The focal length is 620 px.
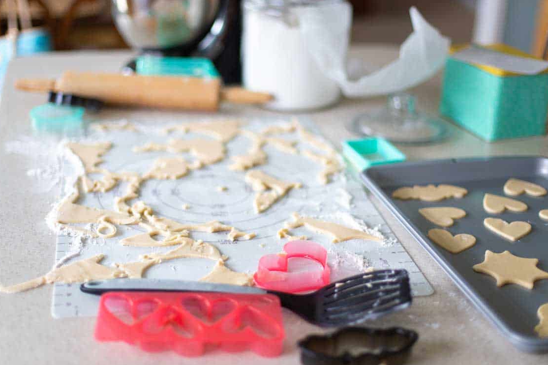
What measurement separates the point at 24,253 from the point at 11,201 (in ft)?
0.40

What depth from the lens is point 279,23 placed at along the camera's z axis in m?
0.97

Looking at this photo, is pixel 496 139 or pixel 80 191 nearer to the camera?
pixel 80 191

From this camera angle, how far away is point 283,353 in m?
0.49

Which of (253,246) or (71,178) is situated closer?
(253,246)

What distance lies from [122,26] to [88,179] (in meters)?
0.44

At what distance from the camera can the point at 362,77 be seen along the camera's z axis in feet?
3.48

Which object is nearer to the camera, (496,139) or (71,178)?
(71,178)

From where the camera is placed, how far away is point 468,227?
69 cm

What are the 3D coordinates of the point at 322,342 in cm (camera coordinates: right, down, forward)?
(4, 12, 48)

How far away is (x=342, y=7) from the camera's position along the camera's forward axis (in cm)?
99

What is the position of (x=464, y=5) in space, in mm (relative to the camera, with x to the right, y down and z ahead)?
(1392, -1297, 4533)

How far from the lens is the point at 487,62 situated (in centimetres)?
91

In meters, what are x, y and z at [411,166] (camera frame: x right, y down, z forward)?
(0.18, -0.02, 0.79)

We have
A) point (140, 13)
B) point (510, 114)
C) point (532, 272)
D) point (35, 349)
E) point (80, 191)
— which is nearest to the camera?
point (35, 349)

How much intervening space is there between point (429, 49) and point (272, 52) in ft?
0.81

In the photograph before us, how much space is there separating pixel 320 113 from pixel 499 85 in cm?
30

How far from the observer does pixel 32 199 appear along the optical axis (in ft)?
2.34

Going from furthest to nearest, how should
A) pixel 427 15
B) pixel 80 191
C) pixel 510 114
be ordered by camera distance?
pixel 427 15 → pixel 510 114 → pixel 80 191

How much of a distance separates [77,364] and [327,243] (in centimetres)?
28

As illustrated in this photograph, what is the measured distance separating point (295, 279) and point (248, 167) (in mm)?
288

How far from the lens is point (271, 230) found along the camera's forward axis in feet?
2.22

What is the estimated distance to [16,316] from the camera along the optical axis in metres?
0.52
